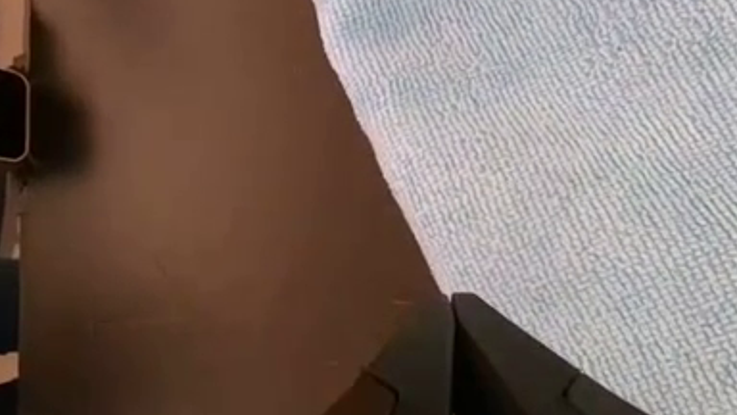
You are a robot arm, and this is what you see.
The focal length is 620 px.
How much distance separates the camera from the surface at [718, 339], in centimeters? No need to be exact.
Approximately 14 cm
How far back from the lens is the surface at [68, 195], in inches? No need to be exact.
Approximately 11 in
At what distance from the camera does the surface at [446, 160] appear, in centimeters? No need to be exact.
Approximately 18 cm
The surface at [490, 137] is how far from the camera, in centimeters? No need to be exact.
Approximately 18 cm
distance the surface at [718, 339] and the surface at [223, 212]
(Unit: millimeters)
Approximately 162 mm
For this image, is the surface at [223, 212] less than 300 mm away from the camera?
Yep
